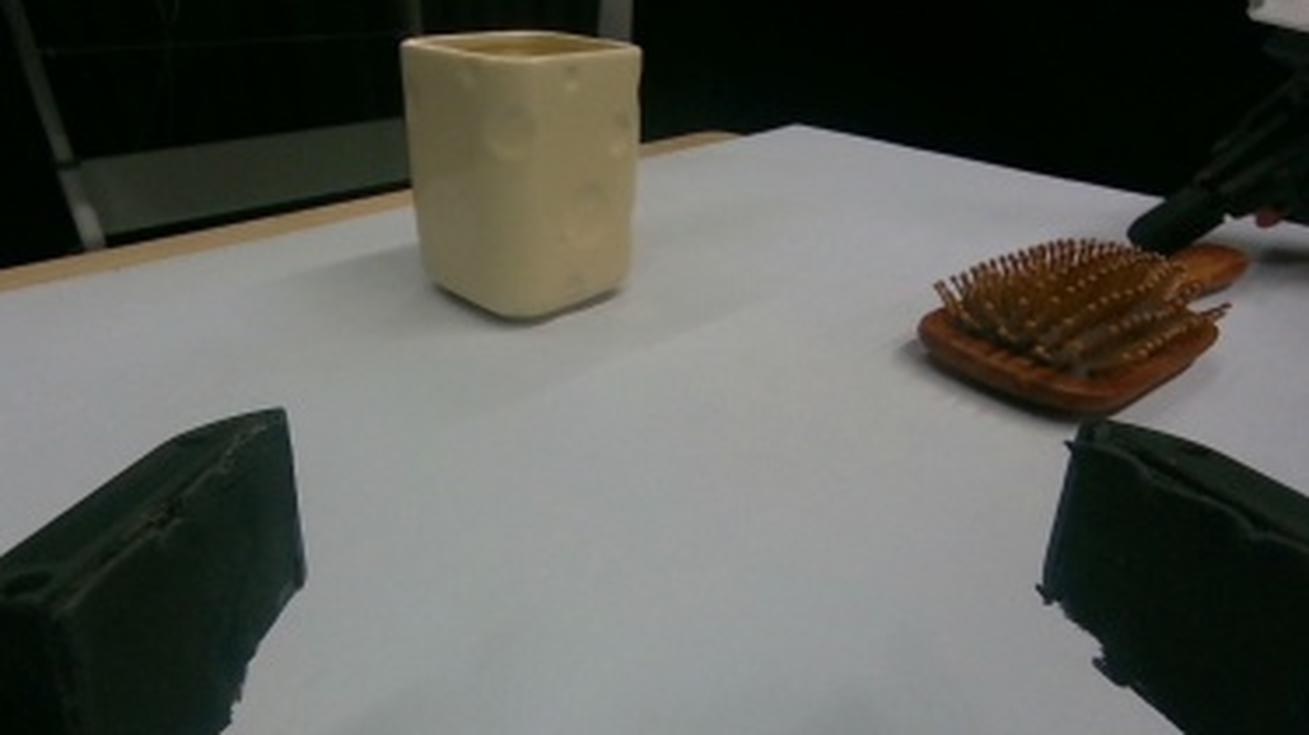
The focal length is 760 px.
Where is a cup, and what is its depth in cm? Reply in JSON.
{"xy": [530, 173], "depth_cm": 30.2}
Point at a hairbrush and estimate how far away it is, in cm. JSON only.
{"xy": [1072, 309], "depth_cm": 30.0}
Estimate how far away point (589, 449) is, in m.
0.26
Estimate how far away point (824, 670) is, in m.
0.18
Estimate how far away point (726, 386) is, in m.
0.30
